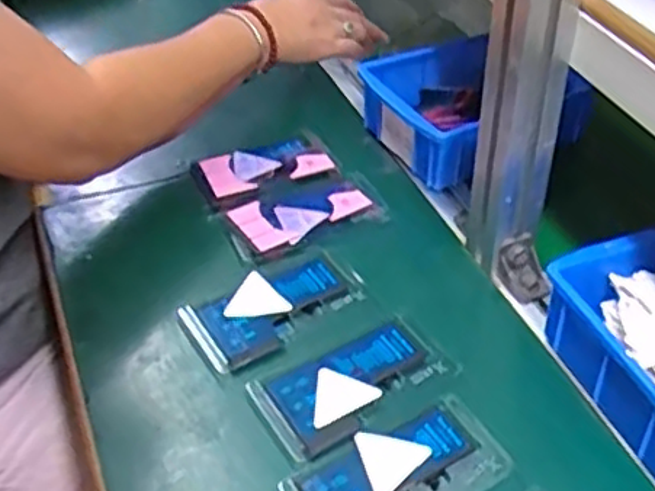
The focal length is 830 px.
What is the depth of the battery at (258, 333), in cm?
59.3
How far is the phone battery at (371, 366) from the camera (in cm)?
54.7
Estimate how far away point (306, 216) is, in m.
0.671
